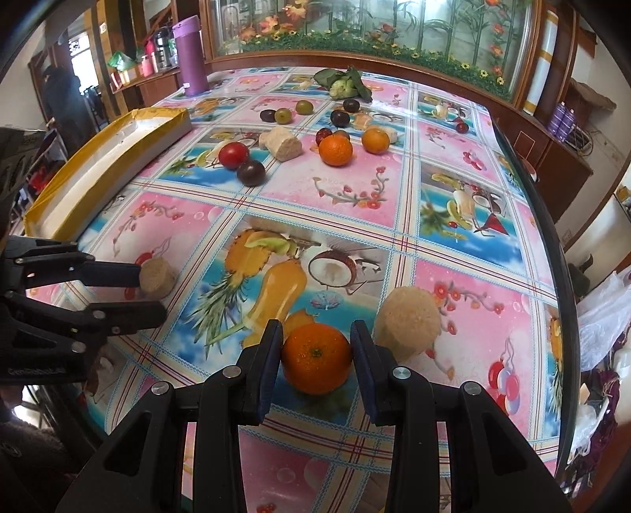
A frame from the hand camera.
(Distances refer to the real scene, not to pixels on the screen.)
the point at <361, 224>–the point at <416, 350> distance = 4.4 inches
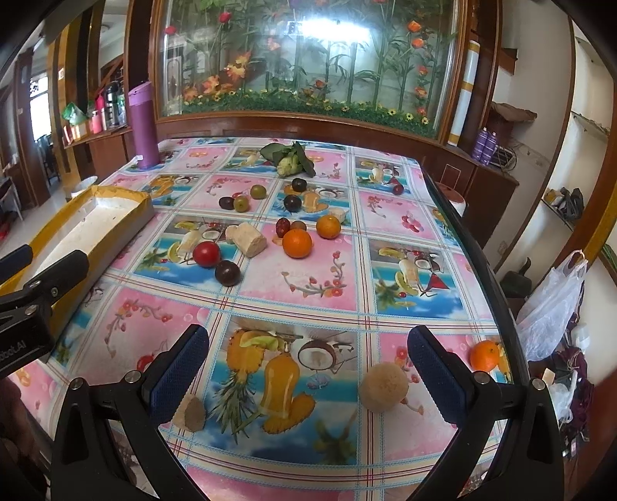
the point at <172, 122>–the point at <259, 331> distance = 59.2 inches
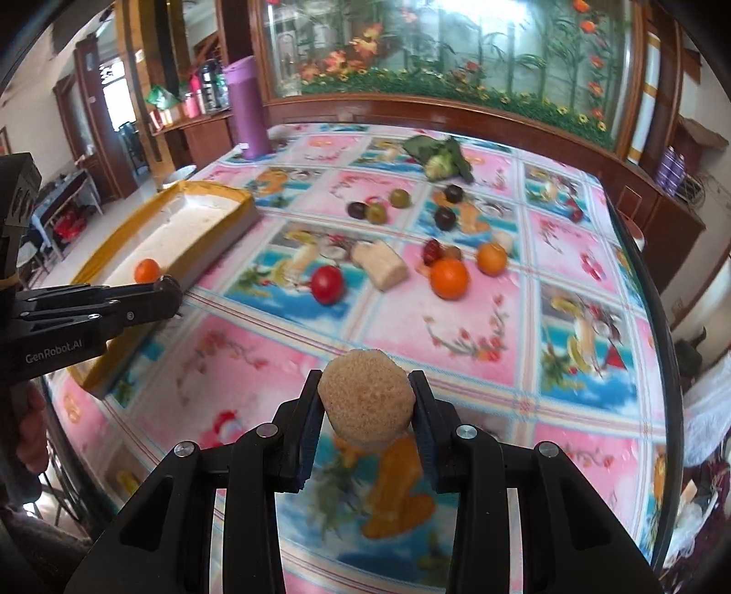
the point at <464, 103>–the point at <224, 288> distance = 47.9 inches
